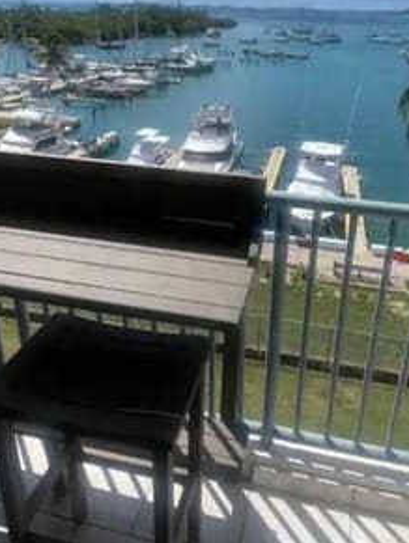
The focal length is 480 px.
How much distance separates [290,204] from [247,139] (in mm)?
459

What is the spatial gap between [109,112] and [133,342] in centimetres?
102

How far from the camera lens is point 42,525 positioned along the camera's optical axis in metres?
1.88

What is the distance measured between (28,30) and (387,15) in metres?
1.48

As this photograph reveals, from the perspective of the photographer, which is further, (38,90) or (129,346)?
(38,90)

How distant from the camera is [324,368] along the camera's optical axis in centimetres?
719

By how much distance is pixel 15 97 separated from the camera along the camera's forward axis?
198cm

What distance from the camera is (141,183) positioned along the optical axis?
5.37 ft

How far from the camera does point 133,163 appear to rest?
1.66m

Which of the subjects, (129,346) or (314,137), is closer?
(129,346)

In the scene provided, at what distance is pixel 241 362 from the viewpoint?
5.81 feet

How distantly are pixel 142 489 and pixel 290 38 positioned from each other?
6.07 ft

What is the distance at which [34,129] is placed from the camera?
1898 mm

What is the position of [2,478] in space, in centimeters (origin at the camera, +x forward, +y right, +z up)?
(141, -53, -53)

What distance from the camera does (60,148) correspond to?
1862mm

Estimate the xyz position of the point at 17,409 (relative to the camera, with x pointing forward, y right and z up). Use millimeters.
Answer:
(1296, -461, -326)

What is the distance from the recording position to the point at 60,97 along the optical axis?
1.96m

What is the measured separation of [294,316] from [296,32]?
6.33 m

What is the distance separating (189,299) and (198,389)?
0.28 metres

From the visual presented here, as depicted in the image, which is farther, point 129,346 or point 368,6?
point 368,6

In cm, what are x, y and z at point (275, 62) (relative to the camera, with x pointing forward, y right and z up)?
(193, 30, 90)
